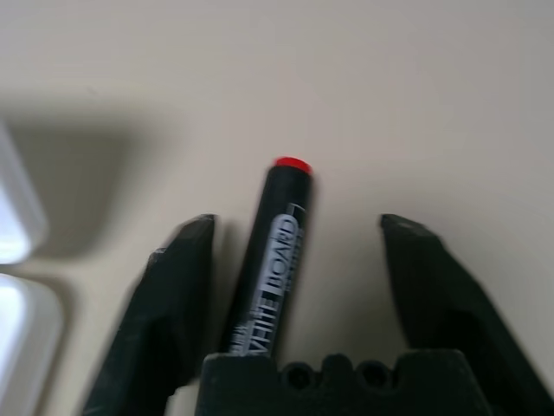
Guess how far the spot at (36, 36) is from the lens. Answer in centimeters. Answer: I'd estimate 18.5 cm.
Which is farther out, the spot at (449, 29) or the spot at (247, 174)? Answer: It would be the spot at (449, 29).
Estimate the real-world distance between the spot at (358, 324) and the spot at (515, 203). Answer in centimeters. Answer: Somewhere around 8.2 cm.
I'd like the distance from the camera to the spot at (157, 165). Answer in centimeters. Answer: Looks like 14.5 cm.
